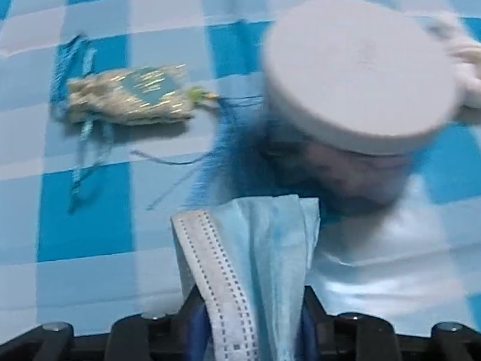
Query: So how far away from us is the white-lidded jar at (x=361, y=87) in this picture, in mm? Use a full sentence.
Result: The camera is separated from the white-lidded jar at (x=361, y=87) by 196 millimeters.
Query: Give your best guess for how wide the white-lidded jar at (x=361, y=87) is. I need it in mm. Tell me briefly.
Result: For the white-lidded jar at (x=361, y=87), the width is 84 millimeters.
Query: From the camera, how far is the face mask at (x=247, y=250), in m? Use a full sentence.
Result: The face mask at (x=247, y=250) has a depth from the camera of 0.139 meters.
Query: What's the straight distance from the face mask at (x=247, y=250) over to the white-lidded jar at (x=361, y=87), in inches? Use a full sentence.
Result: The actual distance between the face mask at (x=247, y=250) and the white-lidded jar at (x=361, y=87) is close to 3.9 inches.
